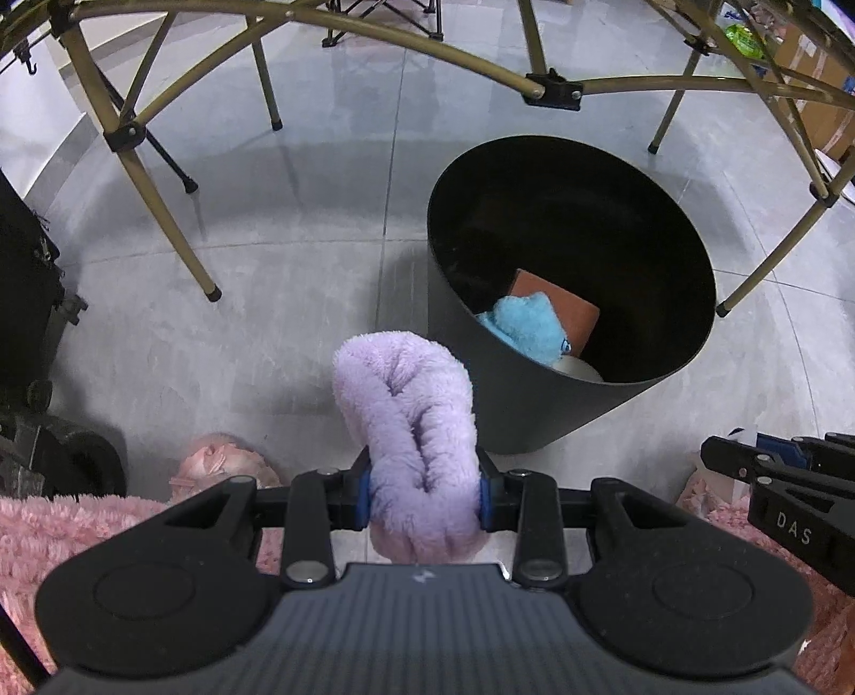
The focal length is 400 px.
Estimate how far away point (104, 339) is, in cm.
49.5
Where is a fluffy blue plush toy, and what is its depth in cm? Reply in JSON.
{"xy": [527, 324], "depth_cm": 34.9}
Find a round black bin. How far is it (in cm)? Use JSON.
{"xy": [562, 210], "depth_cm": 34.4}
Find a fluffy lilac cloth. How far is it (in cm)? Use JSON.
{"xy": [402, 392], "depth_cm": 14.9}
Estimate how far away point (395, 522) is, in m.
0.11
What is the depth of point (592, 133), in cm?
70.6
